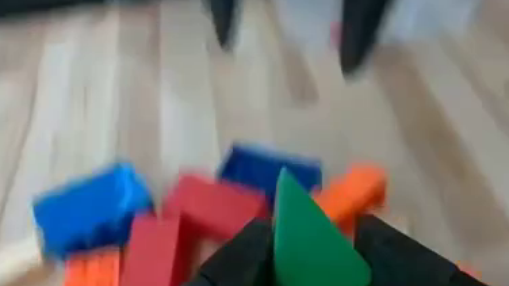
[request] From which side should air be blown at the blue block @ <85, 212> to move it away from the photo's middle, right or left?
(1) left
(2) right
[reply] (2) right
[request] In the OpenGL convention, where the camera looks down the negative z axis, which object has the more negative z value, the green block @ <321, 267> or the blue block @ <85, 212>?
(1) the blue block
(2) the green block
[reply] (1) the blue block
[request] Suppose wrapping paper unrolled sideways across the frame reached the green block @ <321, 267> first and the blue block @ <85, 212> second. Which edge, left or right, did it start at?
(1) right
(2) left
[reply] (1) right
